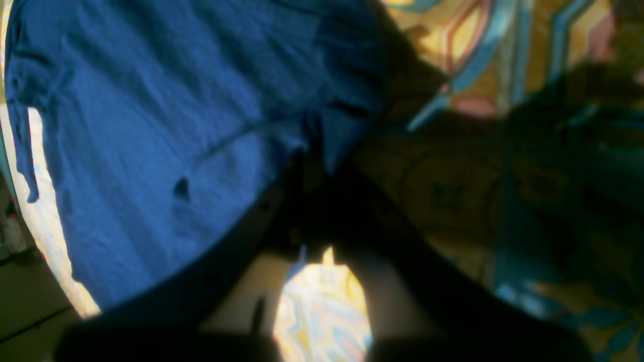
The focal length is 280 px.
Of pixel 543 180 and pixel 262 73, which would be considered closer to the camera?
pixel 543 180

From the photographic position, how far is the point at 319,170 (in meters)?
0.099

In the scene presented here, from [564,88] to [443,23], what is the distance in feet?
0.118

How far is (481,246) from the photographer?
95 millimetres

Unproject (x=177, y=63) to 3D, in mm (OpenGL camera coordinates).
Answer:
(-73, 59, -138)

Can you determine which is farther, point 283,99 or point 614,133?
point 283,99

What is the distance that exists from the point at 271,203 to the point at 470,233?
0.225ft

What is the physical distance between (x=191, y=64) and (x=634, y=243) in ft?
0.574

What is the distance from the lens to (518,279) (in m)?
0.092

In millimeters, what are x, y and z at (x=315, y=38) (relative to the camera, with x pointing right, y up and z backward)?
(-2, 48, -93)

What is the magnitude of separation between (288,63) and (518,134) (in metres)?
0.080

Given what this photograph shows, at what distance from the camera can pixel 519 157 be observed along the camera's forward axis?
8.0cm

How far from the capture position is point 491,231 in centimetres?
9.2

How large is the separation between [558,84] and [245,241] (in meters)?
0.090

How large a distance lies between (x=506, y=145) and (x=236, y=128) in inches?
4.18

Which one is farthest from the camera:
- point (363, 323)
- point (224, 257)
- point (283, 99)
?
point (363, 323)

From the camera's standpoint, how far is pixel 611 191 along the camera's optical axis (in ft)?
0.236

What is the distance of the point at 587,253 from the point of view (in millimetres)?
79

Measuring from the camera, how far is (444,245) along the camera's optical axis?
102mm

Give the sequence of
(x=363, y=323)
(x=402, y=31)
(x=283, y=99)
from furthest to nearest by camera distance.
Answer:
1. (x=363, y=323)
2. (x=283, y=99)
3. (x=402, y=31)

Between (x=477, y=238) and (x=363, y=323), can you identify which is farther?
(x=363, y=323)

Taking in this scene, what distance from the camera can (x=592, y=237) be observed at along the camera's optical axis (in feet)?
0.254

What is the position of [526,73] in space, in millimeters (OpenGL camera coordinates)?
(54, 29, -73)
